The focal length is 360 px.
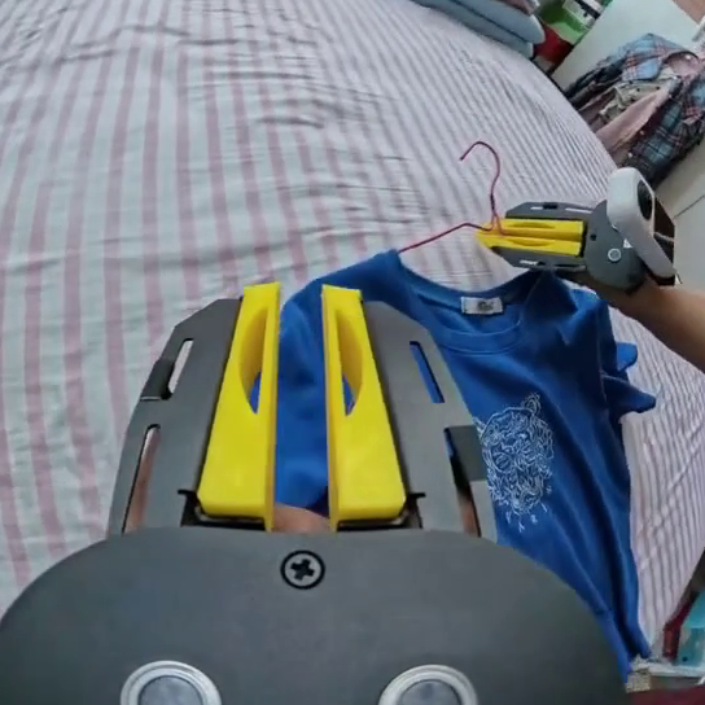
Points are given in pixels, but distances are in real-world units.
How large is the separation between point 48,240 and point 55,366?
0.124 metres

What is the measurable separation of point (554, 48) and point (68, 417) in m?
2.515

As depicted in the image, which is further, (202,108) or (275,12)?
(275,12)

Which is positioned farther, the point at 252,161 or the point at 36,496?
the point at 252,161

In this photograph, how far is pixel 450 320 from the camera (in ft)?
1.374

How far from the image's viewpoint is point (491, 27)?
2.964 ft

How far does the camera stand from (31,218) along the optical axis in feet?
0.808

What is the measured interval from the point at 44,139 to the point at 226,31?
1.185 feet

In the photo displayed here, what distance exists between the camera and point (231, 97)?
38.6 centimetres

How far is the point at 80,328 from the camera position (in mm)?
258

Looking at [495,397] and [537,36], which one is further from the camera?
[537,36]

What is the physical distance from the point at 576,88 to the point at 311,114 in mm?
1750

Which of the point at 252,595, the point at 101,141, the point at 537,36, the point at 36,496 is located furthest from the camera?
the point at 537,36

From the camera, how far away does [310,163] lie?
16.09 inches

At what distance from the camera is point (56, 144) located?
0.880 feet

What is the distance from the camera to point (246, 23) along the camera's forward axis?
0.442 m

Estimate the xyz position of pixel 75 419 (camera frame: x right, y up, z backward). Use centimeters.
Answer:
(-22.1, -6.4, -24.3)

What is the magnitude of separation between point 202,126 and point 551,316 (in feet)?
1.707

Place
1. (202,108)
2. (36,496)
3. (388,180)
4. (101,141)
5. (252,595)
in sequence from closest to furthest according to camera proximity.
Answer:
(252,595), (36,496), (101,141), (202,108), (388,180)

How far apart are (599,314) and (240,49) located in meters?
0.684

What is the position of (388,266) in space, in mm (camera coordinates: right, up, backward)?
(38, 88, -370)

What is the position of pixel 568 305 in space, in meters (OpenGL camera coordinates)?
(0.312, 0.056, -0.481)

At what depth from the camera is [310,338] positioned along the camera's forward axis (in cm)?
32.9
